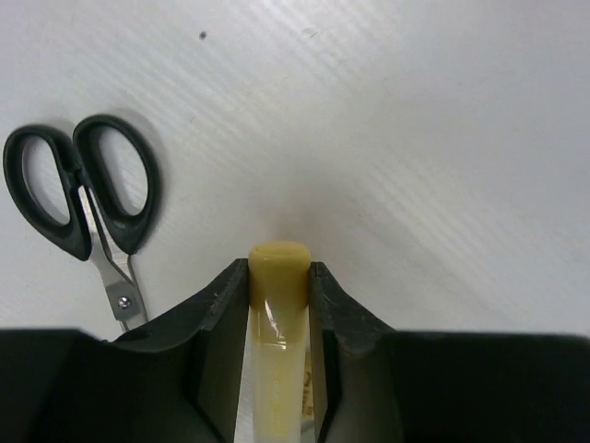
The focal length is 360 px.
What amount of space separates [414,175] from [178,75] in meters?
0.11

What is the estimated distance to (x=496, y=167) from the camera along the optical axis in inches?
6.22

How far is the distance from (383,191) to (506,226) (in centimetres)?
6.1

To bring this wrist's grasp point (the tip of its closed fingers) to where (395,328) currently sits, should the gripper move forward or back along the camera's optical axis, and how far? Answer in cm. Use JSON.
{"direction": "forward", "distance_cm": 3.4}

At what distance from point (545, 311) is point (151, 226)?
19.8cm

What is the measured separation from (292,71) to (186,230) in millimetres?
83

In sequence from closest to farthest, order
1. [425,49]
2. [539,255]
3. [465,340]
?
[465,340]
[425,49]
[539,255]

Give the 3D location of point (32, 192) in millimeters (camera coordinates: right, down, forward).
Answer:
(-116, -16, 160)

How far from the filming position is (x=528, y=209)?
164 millimetres

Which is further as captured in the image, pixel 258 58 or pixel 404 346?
pixel 258 58

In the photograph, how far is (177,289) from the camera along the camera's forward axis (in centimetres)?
17.6

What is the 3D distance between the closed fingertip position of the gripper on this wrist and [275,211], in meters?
0.03

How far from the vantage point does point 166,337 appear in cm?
7.2

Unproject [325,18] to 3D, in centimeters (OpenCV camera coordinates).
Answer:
(1.3, -8.1, 13.9)

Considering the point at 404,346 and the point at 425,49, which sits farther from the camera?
the point at 425,49

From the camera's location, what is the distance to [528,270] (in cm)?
17.3

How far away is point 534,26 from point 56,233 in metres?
0.22

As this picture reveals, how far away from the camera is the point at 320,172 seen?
0.16m

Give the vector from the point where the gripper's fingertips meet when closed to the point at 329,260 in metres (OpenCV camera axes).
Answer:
(0.024, -0.001, 0.022)

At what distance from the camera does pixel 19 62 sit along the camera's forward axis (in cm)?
14.3

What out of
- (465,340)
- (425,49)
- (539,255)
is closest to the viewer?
(465,340)

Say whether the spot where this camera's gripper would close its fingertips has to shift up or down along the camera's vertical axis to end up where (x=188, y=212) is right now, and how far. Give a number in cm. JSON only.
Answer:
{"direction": "up", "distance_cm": 2.3}

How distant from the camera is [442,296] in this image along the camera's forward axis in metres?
0.18

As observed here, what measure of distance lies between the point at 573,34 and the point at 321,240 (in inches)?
5.15

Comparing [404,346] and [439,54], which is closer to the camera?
[404,346]

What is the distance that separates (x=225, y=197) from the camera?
162 mm

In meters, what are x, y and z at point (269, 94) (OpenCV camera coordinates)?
(-0.009, -0.055, 0.148)
